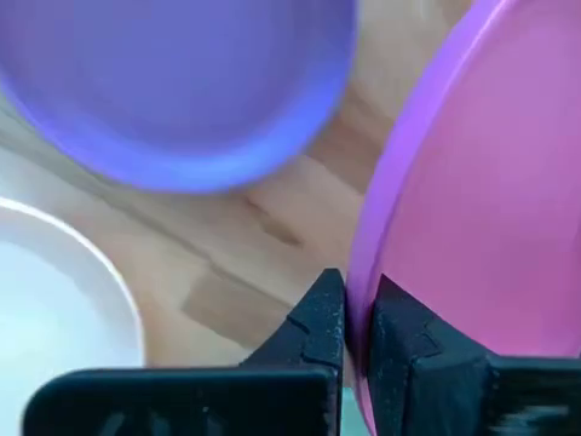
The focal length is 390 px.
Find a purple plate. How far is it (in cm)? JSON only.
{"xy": [180, 91], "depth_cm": 24.2}
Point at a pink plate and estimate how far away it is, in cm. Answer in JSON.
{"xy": [533, 167], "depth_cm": 13.3}
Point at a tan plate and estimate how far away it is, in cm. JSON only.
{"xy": [30, 316], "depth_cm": 24.4}
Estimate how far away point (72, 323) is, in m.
0.25
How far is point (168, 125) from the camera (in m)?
0.24
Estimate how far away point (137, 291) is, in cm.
25.6
